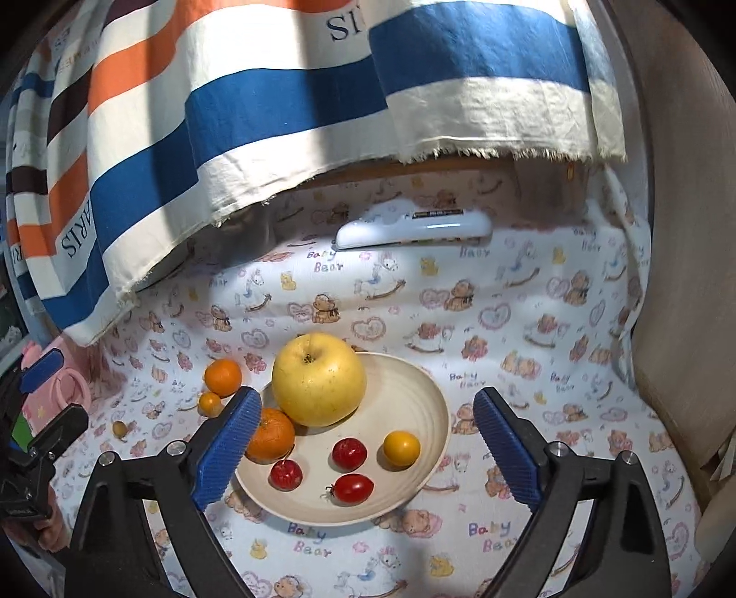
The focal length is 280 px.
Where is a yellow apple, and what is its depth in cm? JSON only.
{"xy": [318, 378], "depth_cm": 21.8}
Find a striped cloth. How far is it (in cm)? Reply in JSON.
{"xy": [172, 115], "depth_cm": 16.8}
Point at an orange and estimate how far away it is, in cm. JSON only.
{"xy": [223, 376], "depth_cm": 30.3}
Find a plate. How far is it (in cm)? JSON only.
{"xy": [402, 397], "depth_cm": 26.7}
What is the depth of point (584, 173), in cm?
19.2
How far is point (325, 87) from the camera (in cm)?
20.7
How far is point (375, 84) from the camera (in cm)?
20.5
